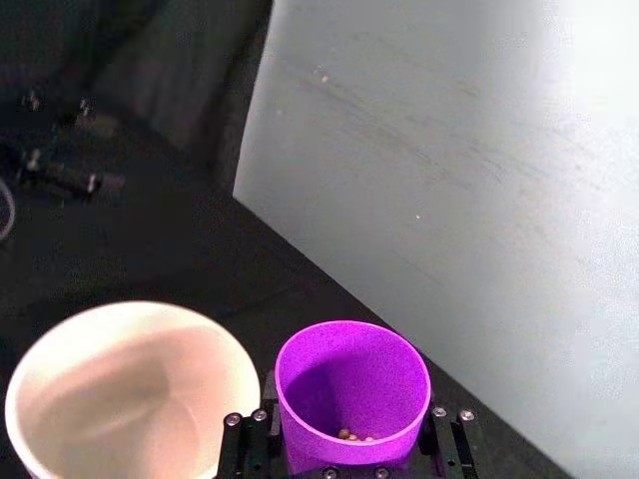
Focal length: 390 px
Give the depth of pixel (539, 101) relative to the camera. [meters] Tell me briefly. Maybe 0.602 metres.
Quick one: the wide pale bowl located at (131, 400) nearer the lens than the cup located at (351, 394)? Yes or no? No
At what distance from the camera does pixel (51, 273) appear, in meters? Answer in a sentence. The camera is 0.370 metres from pixel (51, 273).
For pixel (446, 350) and pixel (576, 373), how much farther from the camera is the first, in meters? Tell me briefly. Something like 0.126 metres.
Compute the norm of the vector from the wide pale bowl located at (131, 400) to the cup located at (351, 394). [meters] Tell me briefly. Straight line: 0.194 metres.
Quick one: depth of pixel (390, 298), in meters? Tell me briefly. Roughly 0.820 metres from the viewpoint.
